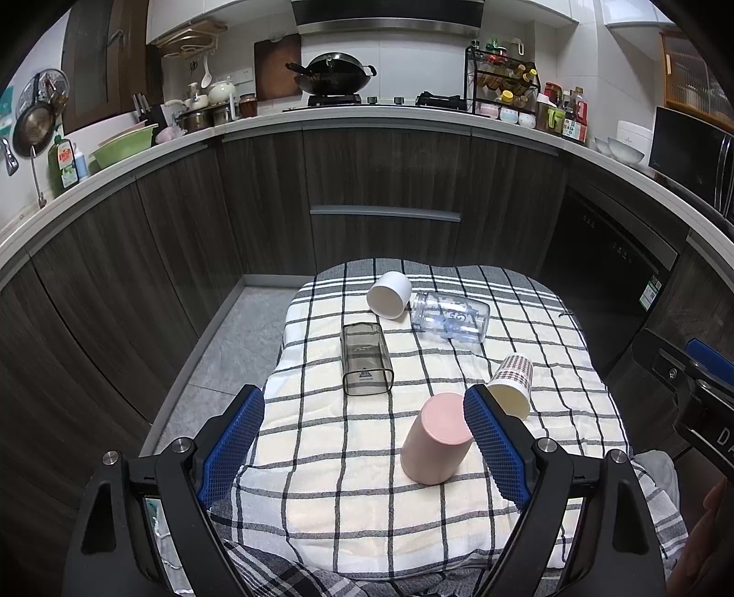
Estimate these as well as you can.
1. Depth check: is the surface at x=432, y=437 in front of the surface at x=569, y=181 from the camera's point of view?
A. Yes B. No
A. Yes
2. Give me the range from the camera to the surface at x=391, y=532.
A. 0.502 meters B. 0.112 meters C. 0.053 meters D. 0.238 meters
D. 0.238 meters
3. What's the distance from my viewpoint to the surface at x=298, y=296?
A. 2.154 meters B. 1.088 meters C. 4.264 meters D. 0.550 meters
D. 0.550 meters
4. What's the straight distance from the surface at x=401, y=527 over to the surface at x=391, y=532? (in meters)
0.012 meters
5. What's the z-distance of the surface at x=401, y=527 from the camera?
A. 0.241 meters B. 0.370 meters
A. 0.241 meters
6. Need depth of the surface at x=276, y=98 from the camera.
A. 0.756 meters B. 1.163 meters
B. 1.163 meters
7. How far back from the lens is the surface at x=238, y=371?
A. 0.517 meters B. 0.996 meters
B. 0.996 meters
